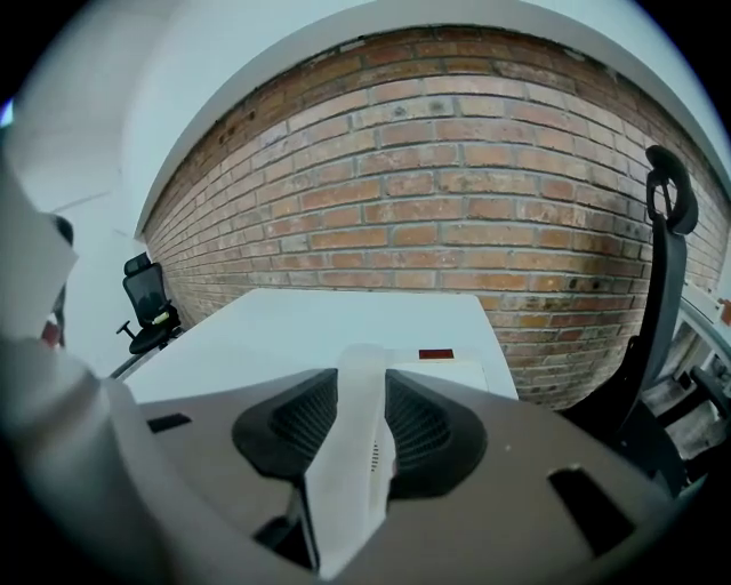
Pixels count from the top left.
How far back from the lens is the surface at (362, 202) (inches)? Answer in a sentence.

The distance between the camera and the surface at (362, 202) comes out to 15.8 in.

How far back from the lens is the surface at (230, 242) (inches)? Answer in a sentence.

The distance between the camera and the surface at (230, 242) comes out to 24.0 in.

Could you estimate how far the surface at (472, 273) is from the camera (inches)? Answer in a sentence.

From the viewpoint of this photo, the surface at (472, 273) is 15.3 in away.

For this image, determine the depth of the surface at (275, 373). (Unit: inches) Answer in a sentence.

From where the picture was taken, the surface at (275, 373) is about 10.1 in away.

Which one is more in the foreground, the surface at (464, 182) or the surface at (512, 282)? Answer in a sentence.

Of the two, the surface at (464, 182) and the surface at (512, 282), the one nearest the camera is the surface at (464, 182).

